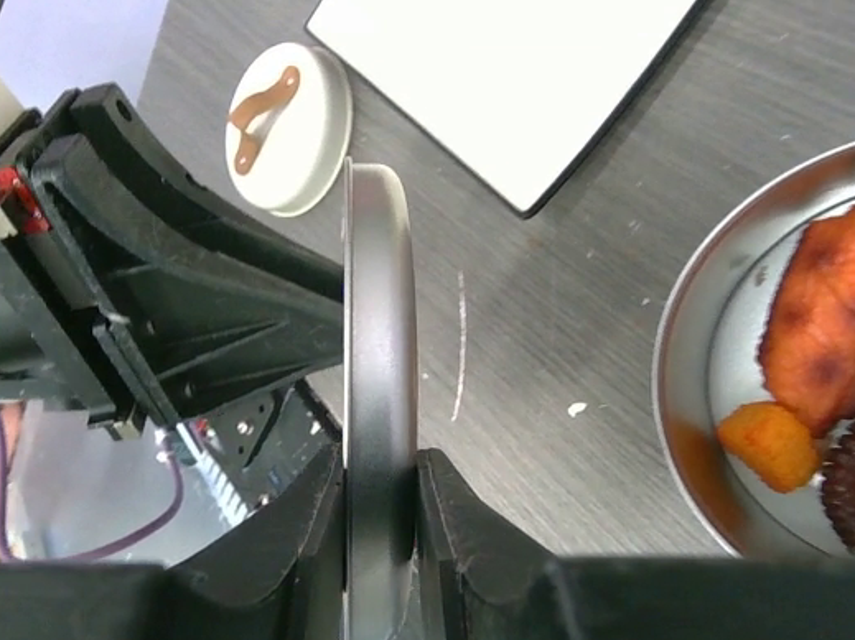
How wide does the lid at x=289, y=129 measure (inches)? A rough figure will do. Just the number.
3
